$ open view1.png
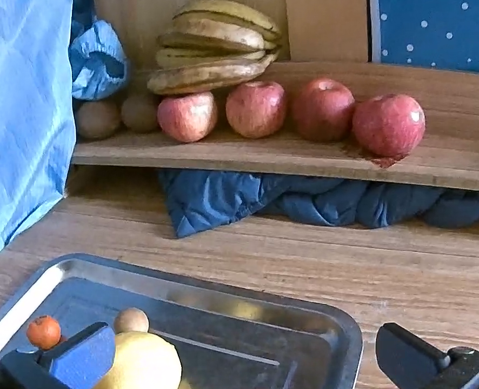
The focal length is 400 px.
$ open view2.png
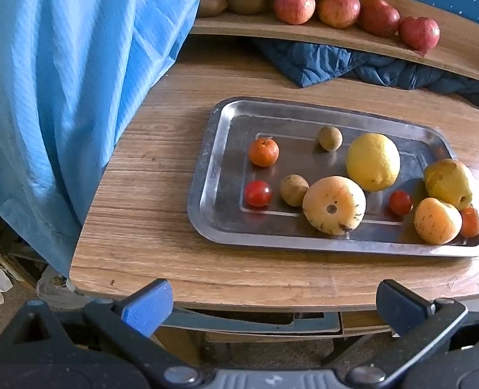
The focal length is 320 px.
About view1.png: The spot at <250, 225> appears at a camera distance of 41.3 cm.
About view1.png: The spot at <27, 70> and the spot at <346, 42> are 37.2 cm apart.
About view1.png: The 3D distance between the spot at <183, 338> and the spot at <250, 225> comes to 15.1 cm.
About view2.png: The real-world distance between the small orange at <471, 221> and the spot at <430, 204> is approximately 6.0 cm.
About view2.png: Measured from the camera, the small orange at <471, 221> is 25.5 cm away.
